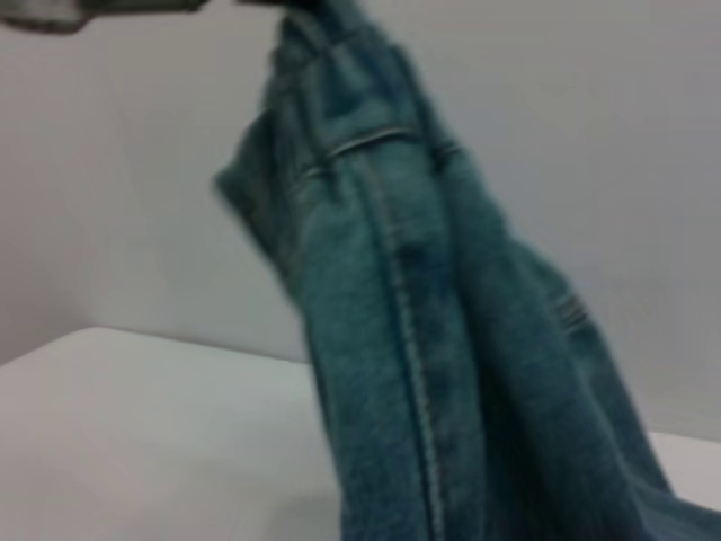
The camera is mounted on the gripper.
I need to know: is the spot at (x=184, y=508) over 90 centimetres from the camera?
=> nope
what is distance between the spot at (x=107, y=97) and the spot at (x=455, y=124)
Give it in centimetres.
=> I'd say 30.9 centimetres.
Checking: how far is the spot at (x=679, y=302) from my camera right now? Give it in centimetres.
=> Around 35.2 centimetres.
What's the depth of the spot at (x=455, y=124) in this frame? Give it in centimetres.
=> It's roughly 38.0 centimetres from the lens.
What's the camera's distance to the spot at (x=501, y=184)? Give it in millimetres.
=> The camera is 380 millimetres from the spot at (x=501, y=184).
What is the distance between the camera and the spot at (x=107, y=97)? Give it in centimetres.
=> Roughly 54.5 centimetres from the viewpoint.
